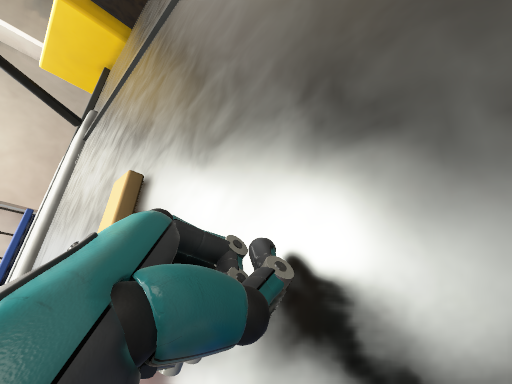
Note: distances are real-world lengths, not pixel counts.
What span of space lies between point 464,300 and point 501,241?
1.6 centimetres

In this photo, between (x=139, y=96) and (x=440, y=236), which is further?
(x=139, y=96)

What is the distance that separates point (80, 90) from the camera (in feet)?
17.739

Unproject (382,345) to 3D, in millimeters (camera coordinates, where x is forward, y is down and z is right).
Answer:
(73, 42, 35)

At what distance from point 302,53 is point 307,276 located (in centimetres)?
12.3

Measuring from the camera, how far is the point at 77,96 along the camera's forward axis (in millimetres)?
5337

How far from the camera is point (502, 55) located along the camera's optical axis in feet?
0.252

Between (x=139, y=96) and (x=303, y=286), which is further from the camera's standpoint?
(x=139, y=96)

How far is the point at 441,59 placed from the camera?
0.090 meters

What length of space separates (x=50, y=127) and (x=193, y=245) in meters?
6.182

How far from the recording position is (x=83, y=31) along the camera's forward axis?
1.395m

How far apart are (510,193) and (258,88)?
144mm

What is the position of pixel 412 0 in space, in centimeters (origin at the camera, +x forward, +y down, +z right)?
(10.8, -7.7, 6.3)

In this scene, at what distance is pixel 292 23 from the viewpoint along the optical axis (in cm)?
17.3

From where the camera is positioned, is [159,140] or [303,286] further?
[159,140]

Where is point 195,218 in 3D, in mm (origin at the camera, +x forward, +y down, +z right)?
(177, 18, -40)

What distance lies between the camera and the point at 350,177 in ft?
0.328

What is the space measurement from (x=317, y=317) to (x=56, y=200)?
45.93 inches

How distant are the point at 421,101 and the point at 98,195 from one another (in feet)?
1.644

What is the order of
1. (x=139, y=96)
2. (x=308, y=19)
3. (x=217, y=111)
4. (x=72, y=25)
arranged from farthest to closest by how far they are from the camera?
1. (x=72, y=25)
2. (x=139, y=96)
3. (x=217, y=111)
4. (x=308, y=19)

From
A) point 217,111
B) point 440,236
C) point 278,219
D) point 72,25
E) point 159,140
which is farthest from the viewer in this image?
point 72,25

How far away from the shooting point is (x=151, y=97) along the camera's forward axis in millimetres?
425

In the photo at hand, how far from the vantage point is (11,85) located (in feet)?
15.198
